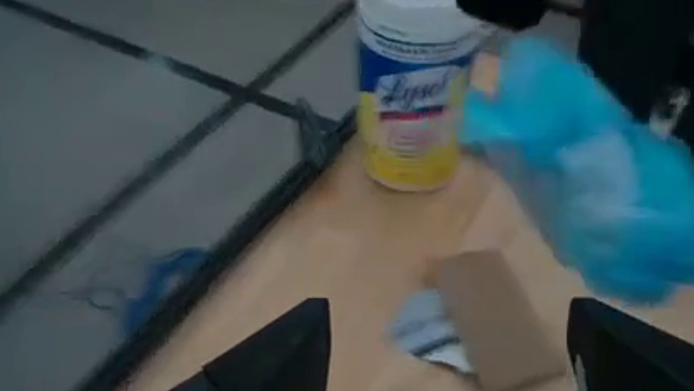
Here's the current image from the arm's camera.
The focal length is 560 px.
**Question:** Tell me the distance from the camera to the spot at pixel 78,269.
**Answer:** 1.62 m

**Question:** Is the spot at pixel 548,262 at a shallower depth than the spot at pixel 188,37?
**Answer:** yes

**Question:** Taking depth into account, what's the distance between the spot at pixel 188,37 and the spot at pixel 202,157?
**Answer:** 0.77 m

